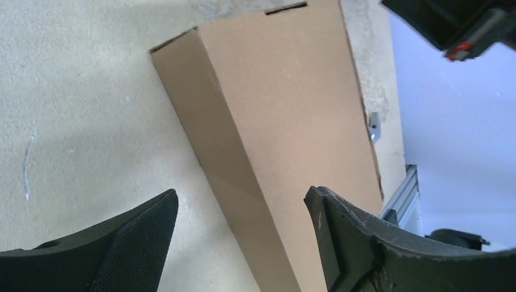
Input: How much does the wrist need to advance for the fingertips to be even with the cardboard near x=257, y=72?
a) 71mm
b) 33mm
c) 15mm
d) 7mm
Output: a
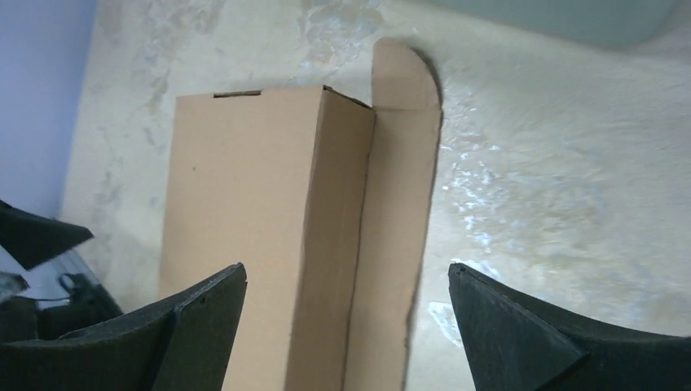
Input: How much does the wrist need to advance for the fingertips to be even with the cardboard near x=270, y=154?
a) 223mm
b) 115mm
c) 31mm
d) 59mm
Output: b
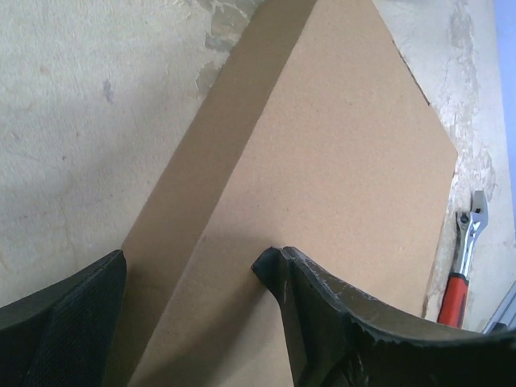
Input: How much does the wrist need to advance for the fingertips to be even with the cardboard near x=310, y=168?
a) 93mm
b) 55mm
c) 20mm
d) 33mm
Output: d
